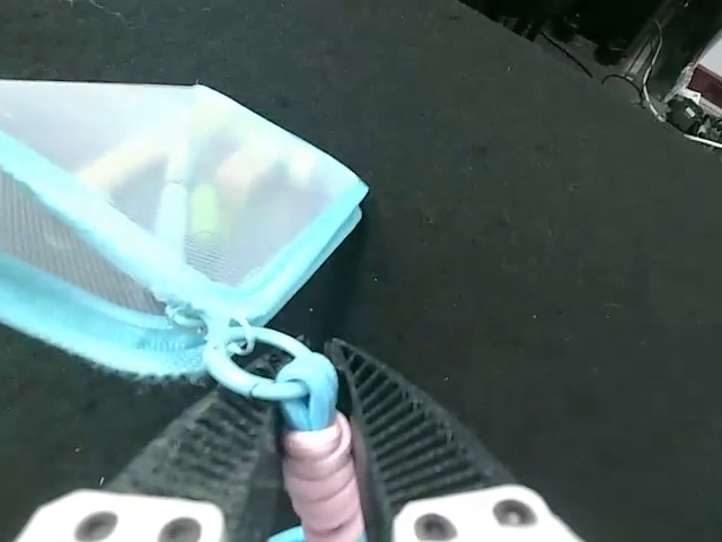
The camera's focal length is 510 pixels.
Q1. Does the spot at pixel x=176, y=127 appear deeper in the image than the spot at pixel x=65, y=398?
A1. yes

Q2. Does the spot at pixel x=299, y=374 appear deeper in the image than the spot at pixel x=16, y=437?
A2. no

Q3. Does the spot at pixel x=583, y=287 appear deeper in the image than the pouch @ x=170, y=192?
A3. yes

